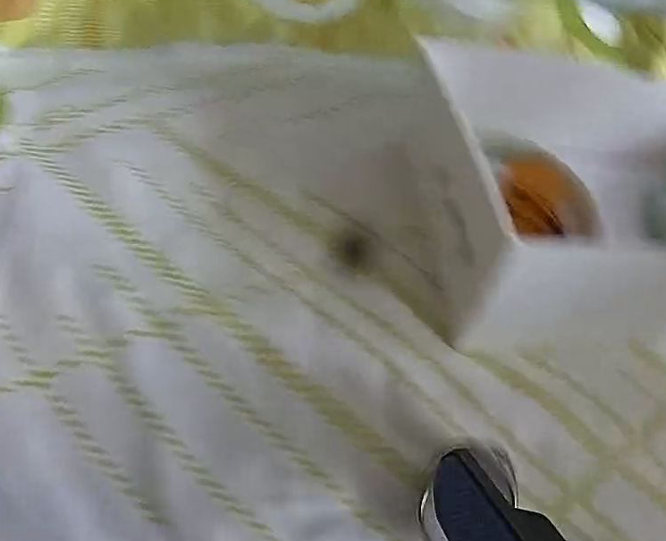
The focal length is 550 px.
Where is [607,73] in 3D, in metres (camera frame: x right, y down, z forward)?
(0.112, -0.077, 0.190)

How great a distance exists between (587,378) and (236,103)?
16.4 cm

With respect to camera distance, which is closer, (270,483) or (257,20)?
(270,483)

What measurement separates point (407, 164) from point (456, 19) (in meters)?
0.140

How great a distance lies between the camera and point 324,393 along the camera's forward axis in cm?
14.2

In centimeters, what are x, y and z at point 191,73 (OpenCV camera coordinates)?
(-5.8, -8.7, 22.4)

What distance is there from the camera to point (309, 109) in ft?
0.709

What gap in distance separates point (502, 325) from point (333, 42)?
0.177m

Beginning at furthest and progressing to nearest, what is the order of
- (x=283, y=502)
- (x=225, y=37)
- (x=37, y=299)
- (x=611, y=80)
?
(x=225, y=37)
(x=611, y=80)
(x=37, y=299)
(x=283, y=502)

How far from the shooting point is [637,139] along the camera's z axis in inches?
8.51

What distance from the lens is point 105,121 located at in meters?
0.198

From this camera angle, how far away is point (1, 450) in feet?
0.384

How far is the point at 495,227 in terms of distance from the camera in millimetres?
128

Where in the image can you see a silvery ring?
(503, 471)

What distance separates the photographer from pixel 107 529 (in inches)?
4.37

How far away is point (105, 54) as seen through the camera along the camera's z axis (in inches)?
9.13

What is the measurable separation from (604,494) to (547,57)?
0.481 ft

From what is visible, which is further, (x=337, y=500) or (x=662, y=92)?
(x=662, y=92)
